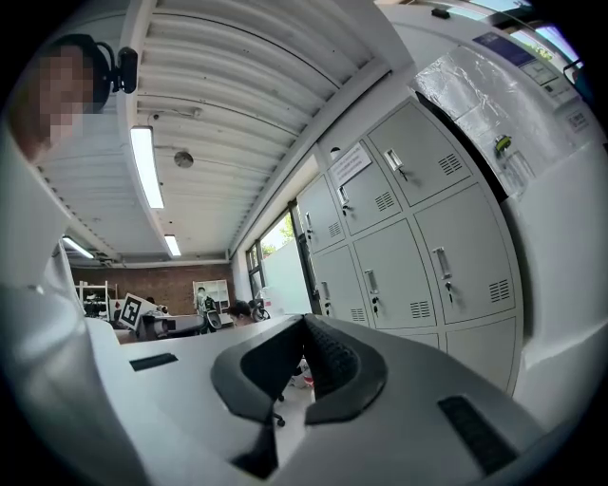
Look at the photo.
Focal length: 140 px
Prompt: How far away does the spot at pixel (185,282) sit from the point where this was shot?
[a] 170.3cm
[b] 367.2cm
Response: b

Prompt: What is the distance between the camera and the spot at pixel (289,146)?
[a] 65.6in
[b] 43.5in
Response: a

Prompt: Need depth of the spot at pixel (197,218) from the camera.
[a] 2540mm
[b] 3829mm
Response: a

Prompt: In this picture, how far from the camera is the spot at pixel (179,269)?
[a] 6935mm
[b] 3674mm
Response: b

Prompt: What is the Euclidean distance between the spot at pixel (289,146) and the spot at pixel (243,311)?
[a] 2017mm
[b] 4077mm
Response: a

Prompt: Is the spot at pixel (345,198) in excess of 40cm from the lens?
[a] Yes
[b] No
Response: a

